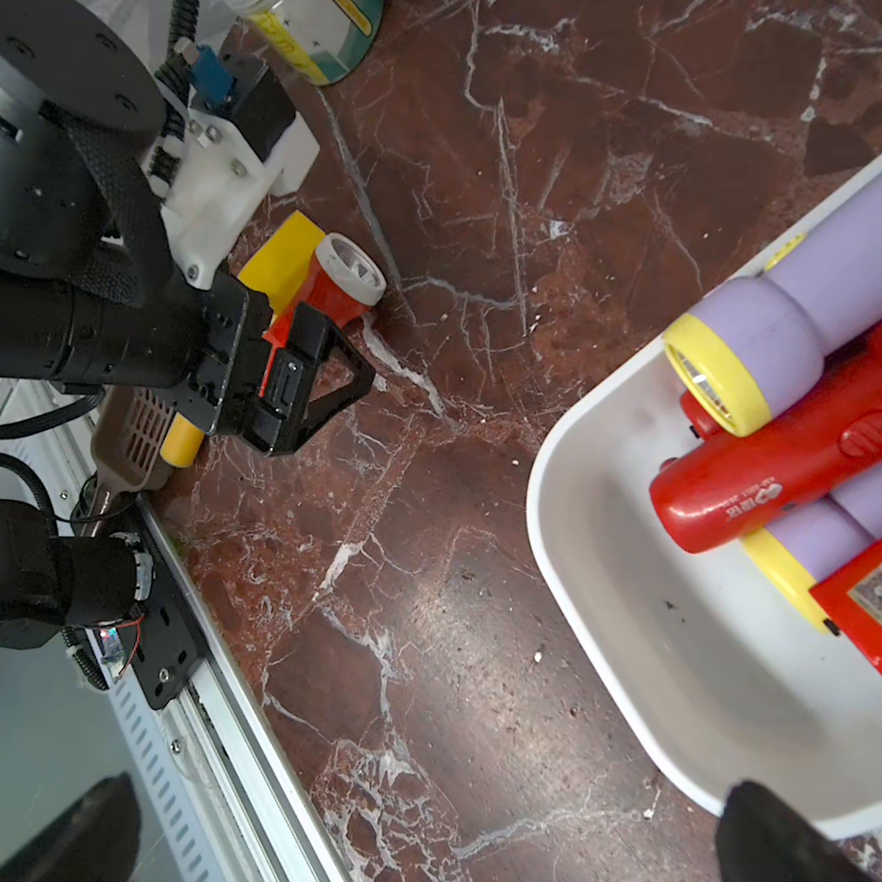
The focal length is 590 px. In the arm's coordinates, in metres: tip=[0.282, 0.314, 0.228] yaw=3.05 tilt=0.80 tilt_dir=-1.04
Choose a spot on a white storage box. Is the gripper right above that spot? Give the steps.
White storage box: at (607, 661)
Where the gripper would land: (649, 658)
Error right in the image ≈ -0.009 m
Error up in the image ≈ 0.001 m
Image right, in the arm's axes = (cos(yaw), sin(yaw)) = (cos(3.05), sin(3.05)) = (-0.996, 0.091)
Image up, in the arm's axes = (-sin(yaw), cos(yaw)) = (-0.091, -0.996)
Move = error right × image right + error up × image up = -0.009 × (-0.996, 0.091) + 0.001 × (-0.091, -0.996) = (0.009, -0.002) m
Target = tip + move = (0.282, 0.314) + (0.009, -0.002) = (0.291, 0.312) m
Length of the move = √(0.009² + (-0.002)²) = 0.009 m
Lined up (within 0.02 m)? 0.009 < 0.02, so yes
